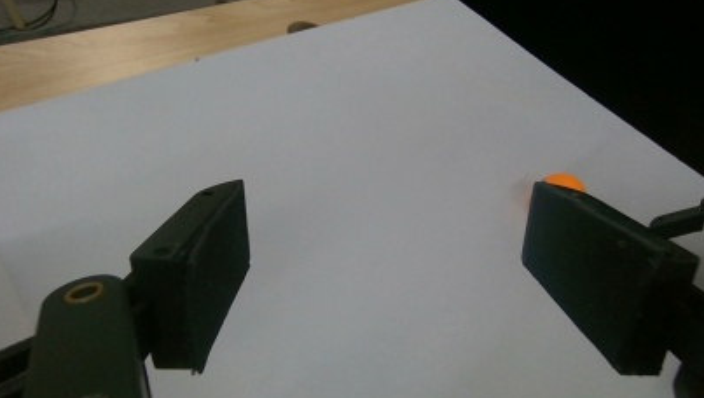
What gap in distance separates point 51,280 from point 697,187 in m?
0.602

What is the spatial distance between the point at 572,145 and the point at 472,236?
198mm

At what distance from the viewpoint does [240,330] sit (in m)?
0.225

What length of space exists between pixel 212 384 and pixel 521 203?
0.938 feet

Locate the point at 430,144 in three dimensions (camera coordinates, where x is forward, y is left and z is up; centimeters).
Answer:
(36.0, -7.4, 5.2)

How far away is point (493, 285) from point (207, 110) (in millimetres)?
269

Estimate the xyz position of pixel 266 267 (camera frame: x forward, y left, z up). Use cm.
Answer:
(25.1, 5.7, -4.6)

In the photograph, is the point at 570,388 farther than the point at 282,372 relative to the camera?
Yes

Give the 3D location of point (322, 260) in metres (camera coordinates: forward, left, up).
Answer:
(0.264, 0.021, -0.043)

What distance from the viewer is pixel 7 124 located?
0.264m

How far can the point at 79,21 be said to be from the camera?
4.320 ft

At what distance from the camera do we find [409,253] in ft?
0.933

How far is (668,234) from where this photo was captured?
310 millimetres

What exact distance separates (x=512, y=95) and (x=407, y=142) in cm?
17.4

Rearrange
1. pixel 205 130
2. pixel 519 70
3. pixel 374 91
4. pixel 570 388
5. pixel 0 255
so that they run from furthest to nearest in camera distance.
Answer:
1. pixel 519 70
2. pixel 374 91
3. pixel 205 130
4. pixel 570 388
5. pixel 0 255

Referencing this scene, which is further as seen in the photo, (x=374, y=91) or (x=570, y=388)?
(x=374, y=91)

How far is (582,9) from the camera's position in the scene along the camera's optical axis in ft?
1.917

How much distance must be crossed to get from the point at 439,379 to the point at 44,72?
1.314 ft

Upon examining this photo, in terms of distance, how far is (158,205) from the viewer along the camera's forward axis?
0.844ft

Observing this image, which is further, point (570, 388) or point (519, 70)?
point (519, 70)

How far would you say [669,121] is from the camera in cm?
54.4

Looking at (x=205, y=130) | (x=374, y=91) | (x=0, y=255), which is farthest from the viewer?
(x=374, y=91)

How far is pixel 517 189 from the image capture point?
354 millimetres
